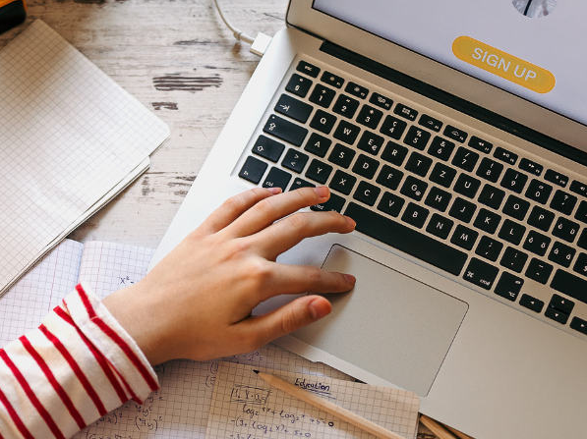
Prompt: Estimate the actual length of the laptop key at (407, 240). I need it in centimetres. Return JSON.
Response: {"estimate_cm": 9.1}

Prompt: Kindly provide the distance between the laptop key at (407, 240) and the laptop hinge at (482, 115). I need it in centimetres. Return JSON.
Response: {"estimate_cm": 11.0}

